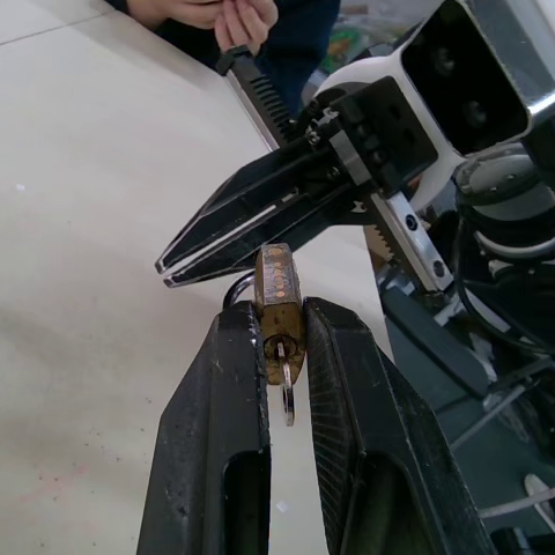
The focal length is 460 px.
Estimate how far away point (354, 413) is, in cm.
6.3
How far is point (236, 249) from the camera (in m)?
0.125
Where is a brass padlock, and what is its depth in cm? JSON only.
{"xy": [278, 302], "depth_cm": 9.7}
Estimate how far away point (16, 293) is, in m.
0.210
